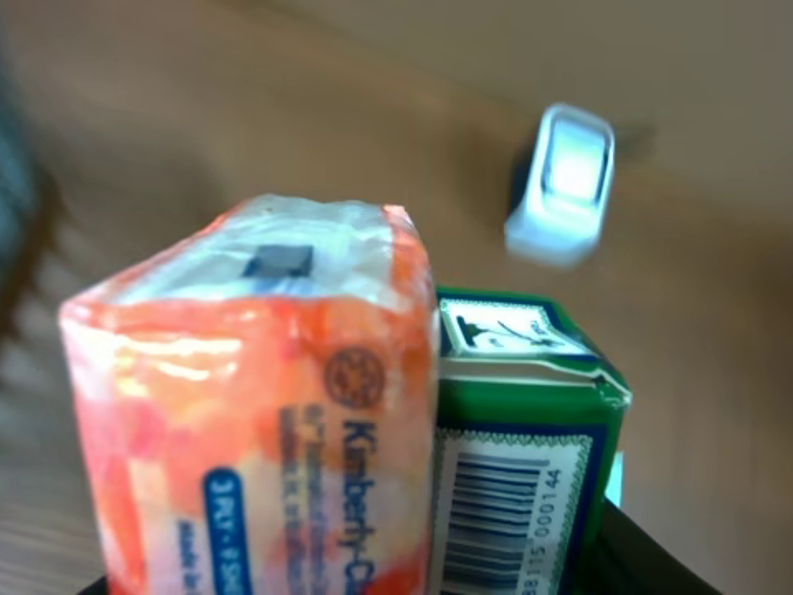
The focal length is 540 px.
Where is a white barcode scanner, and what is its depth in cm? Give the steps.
Pixel: (564, 172)
Edges: (542, 262), (578, 109)
Apparent size = sqrt((578 - 542)^2 + (262 - 109)^2) = 157 px
True size: about 16.6 cm
Distance = focal length * true size / apparent size = 540 * 16.6 / 157 = 57.1 cm
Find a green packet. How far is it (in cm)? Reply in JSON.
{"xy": [534, 397], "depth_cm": 6.3}
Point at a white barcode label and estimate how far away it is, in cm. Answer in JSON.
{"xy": [509, 478], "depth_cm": 6.5}
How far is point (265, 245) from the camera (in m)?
0.08
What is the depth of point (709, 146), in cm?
62.8
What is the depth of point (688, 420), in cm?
59.2
